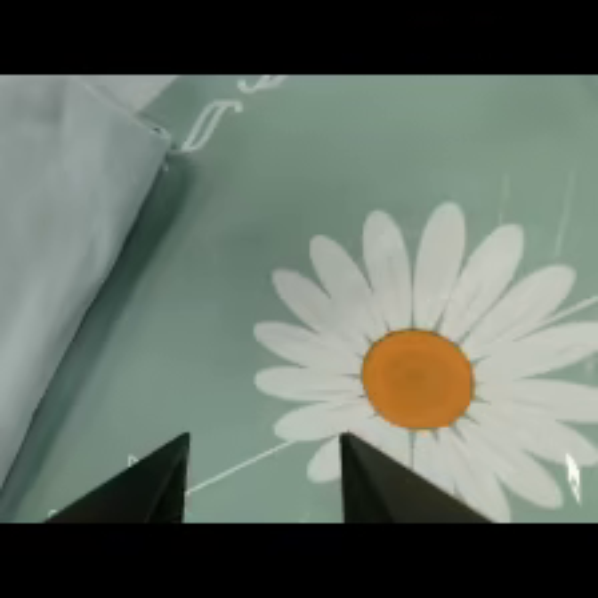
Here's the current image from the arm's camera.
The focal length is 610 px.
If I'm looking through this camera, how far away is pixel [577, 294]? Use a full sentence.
In camera coordinates, pixel [577, 294] has a depth of 7.9 in.
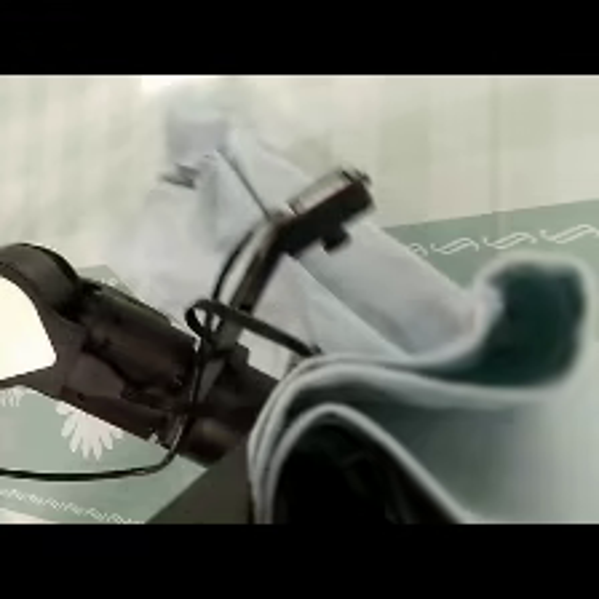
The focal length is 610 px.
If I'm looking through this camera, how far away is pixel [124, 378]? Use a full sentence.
In camera coordinates, pixel [124, 378] has a depth of 13.8 in.
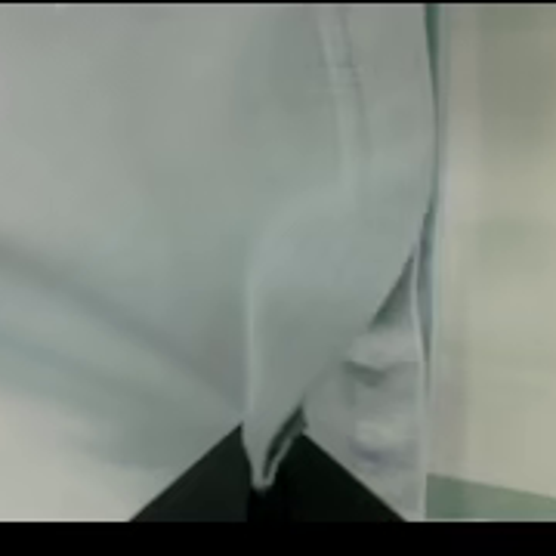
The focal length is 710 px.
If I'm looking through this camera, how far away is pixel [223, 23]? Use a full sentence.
In camera coordinates, pixel [223, 23] has a depth of 7.0 in.
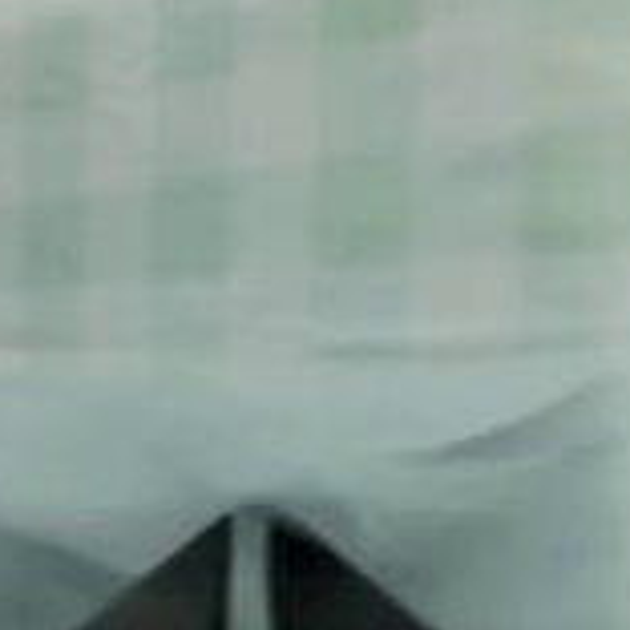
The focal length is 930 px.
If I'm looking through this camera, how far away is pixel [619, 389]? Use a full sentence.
In camera coordinates, pixel [619, 389] has a depth of 11.6 in.
